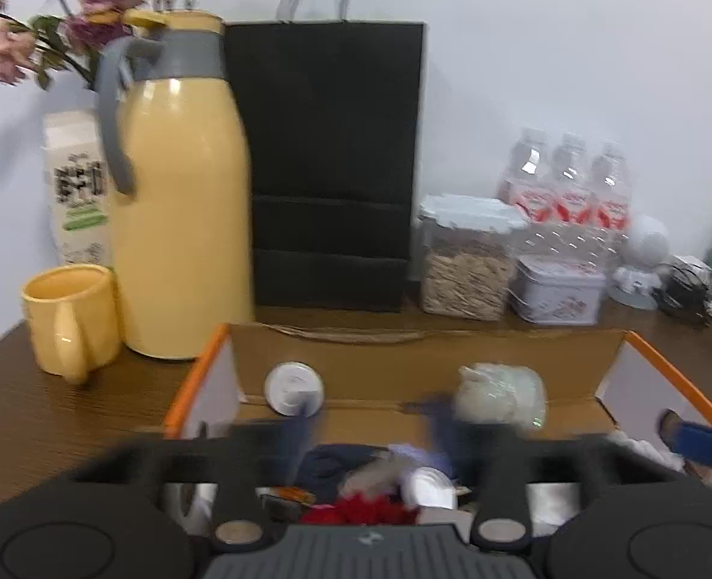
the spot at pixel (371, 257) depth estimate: 19.6 in
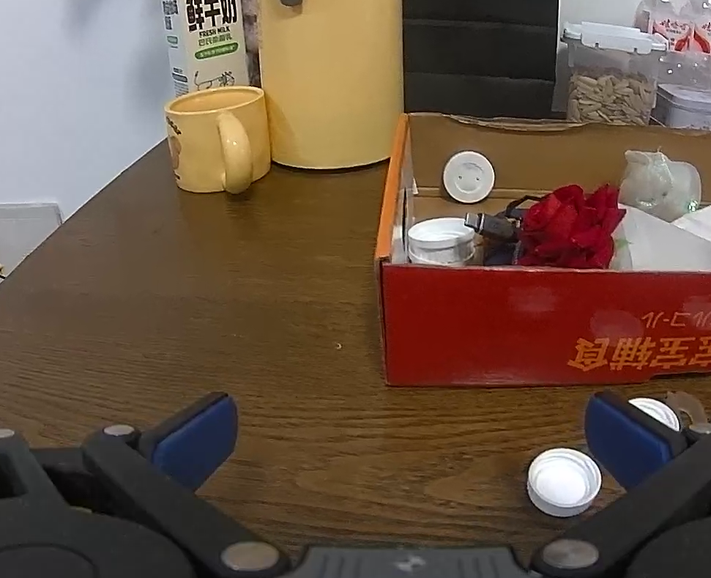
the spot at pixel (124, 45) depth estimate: 28.0 in
